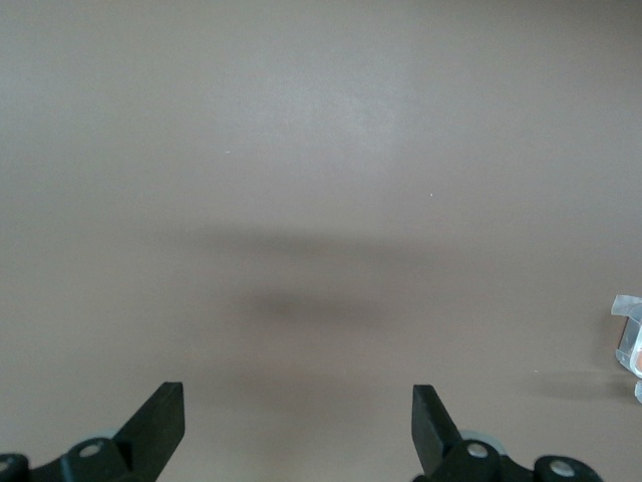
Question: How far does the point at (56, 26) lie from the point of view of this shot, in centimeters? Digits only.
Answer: 47.5

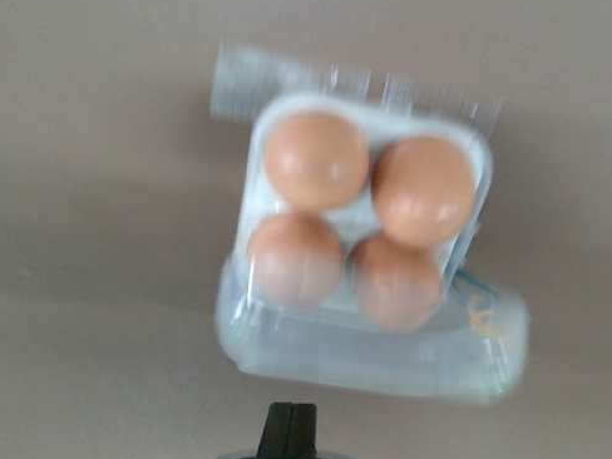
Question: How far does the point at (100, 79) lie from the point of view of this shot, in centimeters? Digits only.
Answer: 21.7

